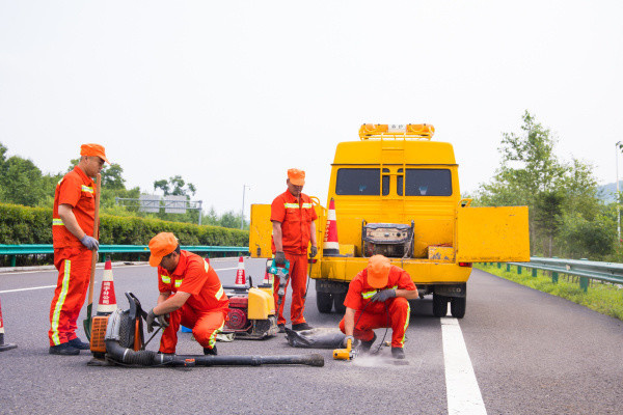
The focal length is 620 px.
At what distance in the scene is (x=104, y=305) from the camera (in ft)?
19.8

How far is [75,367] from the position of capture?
4.95m

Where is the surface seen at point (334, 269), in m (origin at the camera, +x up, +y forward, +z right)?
(-0.86, 8.58, 0.32)

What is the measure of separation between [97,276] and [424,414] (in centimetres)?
1362

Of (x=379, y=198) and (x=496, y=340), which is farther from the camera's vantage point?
(x=379, y=198)

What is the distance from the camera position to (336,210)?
10.0 meters

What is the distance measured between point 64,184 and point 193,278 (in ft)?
5.10

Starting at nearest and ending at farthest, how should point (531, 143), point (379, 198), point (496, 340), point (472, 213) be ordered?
point (496, 340), point (472, 213), point (379, 198), point (531, 143)

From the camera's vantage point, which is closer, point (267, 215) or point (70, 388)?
point (70, 388)

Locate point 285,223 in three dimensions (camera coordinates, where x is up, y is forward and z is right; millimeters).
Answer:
(-198, 7617, -326)

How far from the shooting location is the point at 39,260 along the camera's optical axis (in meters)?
18.2

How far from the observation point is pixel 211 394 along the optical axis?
417cm

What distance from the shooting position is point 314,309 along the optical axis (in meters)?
10.0

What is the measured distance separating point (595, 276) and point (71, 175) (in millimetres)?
9735

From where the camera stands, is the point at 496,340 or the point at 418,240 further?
the point at 418,240

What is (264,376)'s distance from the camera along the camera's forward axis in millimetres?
4812

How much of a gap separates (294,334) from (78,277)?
2.16m

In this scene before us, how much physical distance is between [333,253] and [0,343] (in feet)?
14.8

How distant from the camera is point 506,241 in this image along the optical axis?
8.17m

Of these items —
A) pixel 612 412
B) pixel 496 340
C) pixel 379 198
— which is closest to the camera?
pixel 612 412

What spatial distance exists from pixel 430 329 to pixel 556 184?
1414 inches

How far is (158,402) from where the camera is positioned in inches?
155

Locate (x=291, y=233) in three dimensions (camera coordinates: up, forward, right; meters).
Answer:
(-0.32, 7.56, -0.25)
